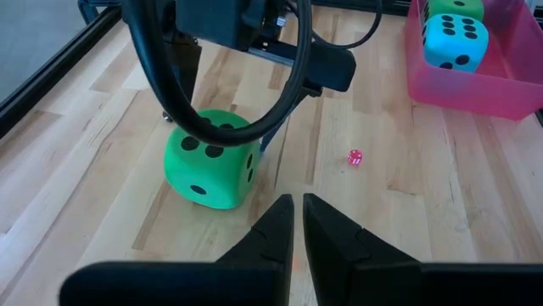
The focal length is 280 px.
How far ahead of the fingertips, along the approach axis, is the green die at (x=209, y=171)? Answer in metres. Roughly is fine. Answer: 0.13 metres
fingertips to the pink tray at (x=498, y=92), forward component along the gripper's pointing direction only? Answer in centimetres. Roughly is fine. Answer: 28 centimetres
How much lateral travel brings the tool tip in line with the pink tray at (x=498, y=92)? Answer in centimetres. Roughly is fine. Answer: 29 centimetres to the right
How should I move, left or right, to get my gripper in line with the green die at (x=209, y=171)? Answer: left
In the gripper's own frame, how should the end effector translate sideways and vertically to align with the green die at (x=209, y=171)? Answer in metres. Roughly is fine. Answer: 0.07 metres to the left, 0.04 metres down
